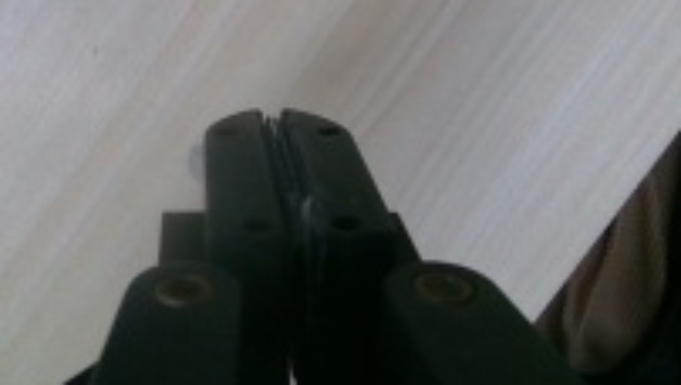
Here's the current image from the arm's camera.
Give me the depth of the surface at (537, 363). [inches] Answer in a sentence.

The depth of the surface at (537, 363) is 2.7 inches.

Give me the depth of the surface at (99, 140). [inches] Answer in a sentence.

The depth of the surface at (99, 140) is 8.0 inches.

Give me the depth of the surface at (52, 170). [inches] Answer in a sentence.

The depth of the surface at (52, 170) is 8.0 inches.

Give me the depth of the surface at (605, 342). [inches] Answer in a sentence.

The depth of the surface at (605, 342) is 12.8 inches.

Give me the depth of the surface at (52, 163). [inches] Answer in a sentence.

The depth of the surface at (52, 163) is 8.0 inches.

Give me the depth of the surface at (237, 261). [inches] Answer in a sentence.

The depth of the surface at (237, 261) is 3.3 inches.

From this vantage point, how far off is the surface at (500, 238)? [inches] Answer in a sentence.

The distance from the camera to the surface at (500, 238) is 9.4 inches.

